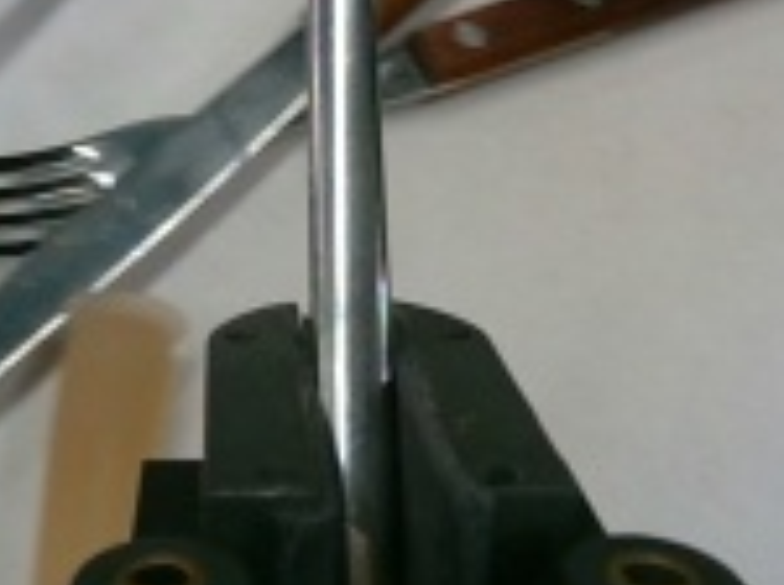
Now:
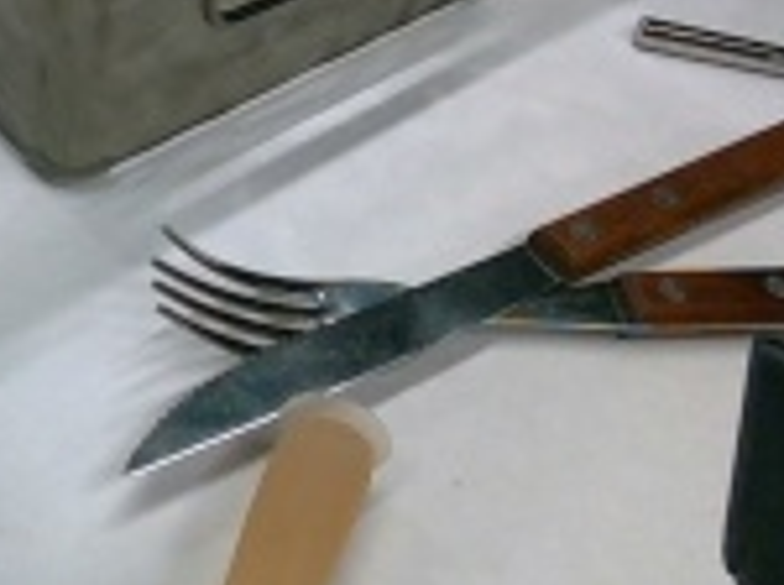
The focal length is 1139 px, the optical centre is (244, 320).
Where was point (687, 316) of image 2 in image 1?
[491, 58]
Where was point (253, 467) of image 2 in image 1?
[53, 377]
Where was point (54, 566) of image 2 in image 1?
out of view
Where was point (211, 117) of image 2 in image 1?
out of view
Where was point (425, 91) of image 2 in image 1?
out of view
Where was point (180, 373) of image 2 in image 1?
out of view
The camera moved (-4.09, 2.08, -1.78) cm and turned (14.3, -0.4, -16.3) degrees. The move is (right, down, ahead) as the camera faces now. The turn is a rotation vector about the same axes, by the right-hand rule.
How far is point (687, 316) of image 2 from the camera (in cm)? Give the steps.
In image 1: (491, 58)
Lens distortion: small
With the camera's turn undone = (491, 58) rotated by (-14.3, 0.4, 16.3) degrees = (518, 422)
Disparity in x = 518 − 687 = -169 px
Pixels from centre = 518 − 244 = 274 px
Depth = (focal length × move right − pixels from centre × move ahead) ÷ disparity = (1139 × (-4.09) − 274 × (-1.78)) ÷ (-169) = (-4658.51 − (-487.72)) ÷ (-169) = -4170.79 ÷ (-169) = 24.7 cm
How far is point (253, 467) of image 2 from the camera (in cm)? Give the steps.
In image 1: (53, 377)
Lens distortion: small
With the camera's turn undone = (53, 377) rotated by (-14.3, 0.4, 16.3) degrees = (4, 609)
Disparity in x = 4 − 253 = -249 px
Pixels from centre = 4 − 244 = -240 px
Depth = (focal length × move right − pixels from centre × move ahead) ÷ disparity = (1139 × (-4.09) − (-240) × (-1.78)) ÷ (-249) = (-4658.51 − 427.2) ÷ (-249) = -5085.71 ÷ (-249) = 20.4 cm
